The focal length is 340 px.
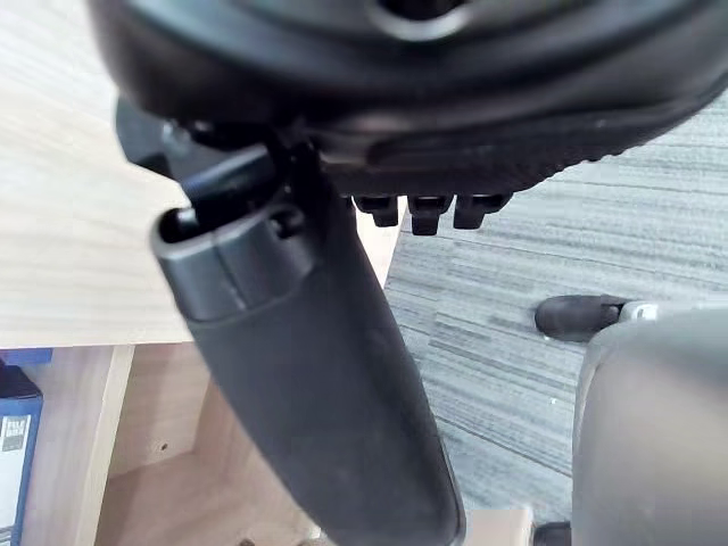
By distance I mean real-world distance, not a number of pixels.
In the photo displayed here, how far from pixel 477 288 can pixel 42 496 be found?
2.069 ft

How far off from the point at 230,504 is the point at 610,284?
30.87 inches

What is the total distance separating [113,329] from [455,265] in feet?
1.693

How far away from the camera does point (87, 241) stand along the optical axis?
245 mm

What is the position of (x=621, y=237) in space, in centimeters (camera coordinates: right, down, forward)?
(37.6, -5.8, 51.6)

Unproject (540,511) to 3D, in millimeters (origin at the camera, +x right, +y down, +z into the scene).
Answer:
(264, 367, 533)

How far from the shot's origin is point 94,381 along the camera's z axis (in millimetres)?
315

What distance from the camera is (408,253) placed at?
684mm

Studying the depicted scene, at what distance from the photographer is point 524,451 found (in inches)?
21.74

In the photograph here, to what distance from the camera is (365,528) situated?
66mm

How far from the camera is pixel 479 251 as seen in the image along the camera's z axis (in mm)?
616

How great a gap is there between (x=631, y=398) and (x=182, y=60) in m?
0.130

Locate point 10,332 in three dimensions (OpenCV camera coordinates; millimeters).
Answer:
(-237, 37, 221)

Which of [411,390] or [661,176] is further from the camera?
[661,176]

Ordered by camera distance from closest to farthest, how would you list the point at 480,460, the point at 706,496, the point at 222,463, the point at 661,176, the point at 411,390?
the point at 411,390
the point at 706,496
the point at 661,176
the point at 480,460
the point at 222,463

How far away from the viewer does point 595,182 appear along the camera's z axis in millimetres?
540

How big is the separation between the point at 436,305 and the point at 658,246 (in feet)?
1.124

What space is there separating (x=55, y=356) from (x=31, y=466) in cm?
13.3

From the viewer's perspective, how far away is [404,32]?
3.8cm

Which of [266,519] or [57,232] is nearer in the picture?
[57,232]

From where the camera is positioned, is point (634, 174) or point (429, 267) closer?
point (634, 174)

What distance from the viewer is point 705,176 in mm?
475

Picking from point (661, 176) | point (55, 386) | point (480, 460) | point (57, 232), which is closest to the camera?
point (57, 232)
